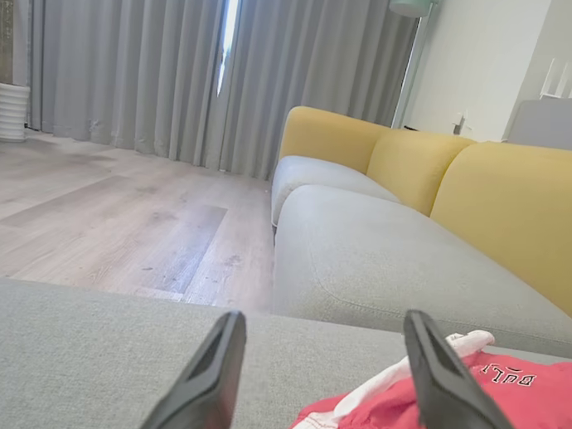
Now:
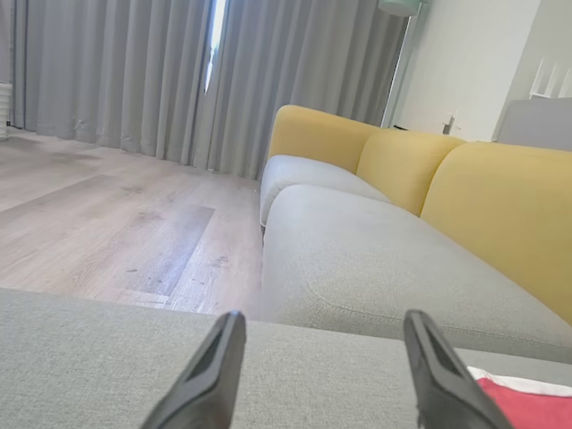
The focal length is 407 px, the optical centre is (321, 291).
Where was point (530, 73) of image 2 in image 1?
[540, 73]
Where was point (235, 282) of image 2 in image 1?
[248, 280]
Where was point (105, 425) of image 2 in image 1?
[137, 402]
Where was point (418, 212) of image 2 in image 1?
[427, 212]
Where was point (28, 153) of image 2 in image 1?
[45, 155]
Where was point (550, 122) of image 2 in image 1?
[561, 122]
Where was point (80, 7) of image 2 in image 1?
[96, 11]
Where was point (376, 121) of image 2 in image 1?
[387, 122]
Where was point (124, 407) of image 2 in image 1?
[153, 387]
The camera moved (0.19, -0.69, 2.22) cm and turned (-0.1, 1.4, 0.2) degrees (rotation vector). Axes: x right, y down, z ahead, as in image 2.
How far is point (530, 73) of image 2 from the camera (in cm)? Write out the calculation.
In image 1: (540, 73)
Lens distortion: small
Without the rotation = (540, 73) rotated by (0.1, -1.4, -0.2) degrees = (527, 74)
Disparity in x = 527 - 530 = -3 px, too small to triangulate
Depth ≈ 172.2 cm
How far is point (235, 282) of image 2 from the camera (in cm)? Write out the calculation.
In image 1: (248, 280)
Lens distortion: small
Without the rotation = (248, 280) rotated by (0.1, -1.4, -0.2) degrees = (238, 280)
Disparity in x = 238 - 235 = 3 px, too small to triangulate
Depth ≈ 142.8 cm
